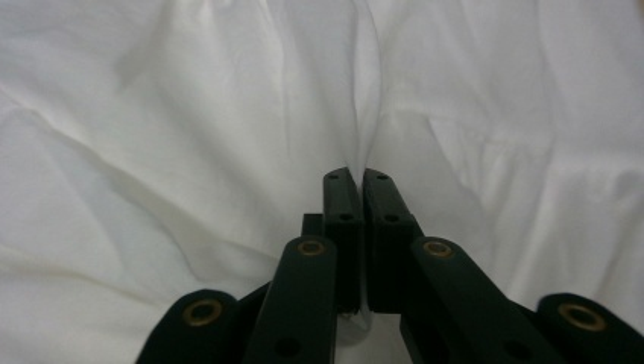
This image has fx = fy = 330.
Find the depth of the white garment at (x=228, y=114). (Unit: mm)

Roughly 160 mm from the viewpoint.

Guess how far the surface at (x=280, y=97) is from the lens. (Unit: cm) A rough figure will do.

Somewhere near 16 cm.

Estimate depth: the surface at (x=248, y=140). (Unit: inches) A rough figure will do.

Roughly 6 in.

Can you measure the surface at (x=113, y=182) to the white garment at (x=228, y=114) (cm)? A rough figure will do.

Just about 6 cm.

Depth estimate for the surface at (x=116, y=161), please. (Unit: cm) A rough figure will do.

Close to 14 cm.

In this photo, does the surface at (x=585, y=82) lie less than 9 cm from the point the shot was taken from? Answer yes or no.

No.

